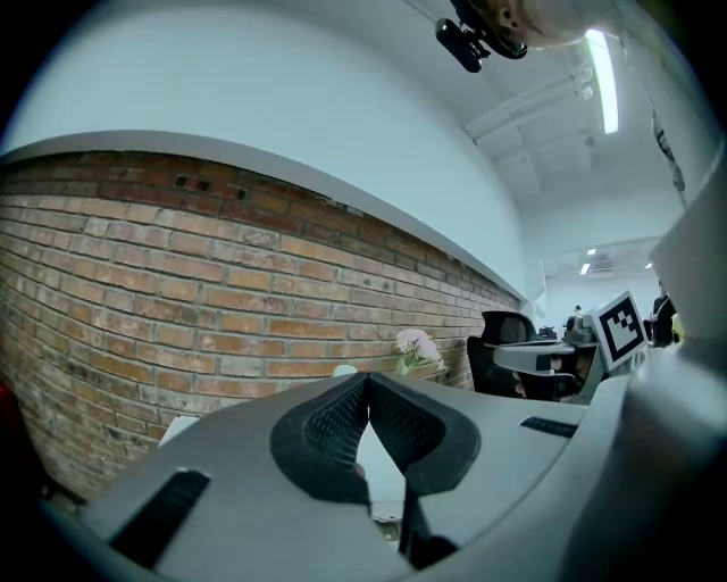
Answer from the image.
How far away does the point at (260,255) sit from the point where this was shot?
16.1 inches.
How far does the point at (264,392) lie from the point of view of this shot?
15.0 inches.
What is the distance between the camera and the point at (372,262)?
23.7 inches.
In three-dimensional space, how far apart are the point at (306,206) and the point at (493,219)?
52.4 inches.
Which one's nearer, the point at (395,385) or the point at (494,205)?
The point at (395,385).
